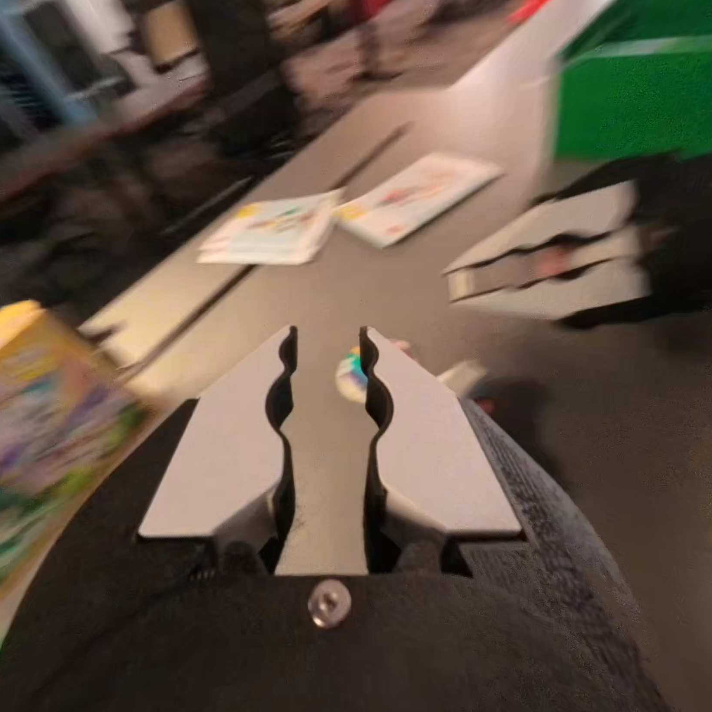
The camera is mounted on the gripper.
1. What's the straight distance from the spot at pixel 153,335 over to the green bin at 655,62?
The distance is about 0.569 m.
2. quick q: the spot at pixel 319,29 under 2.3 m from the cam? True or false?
False.
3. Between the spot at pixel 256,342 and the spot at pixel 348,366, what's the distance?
0.117 m
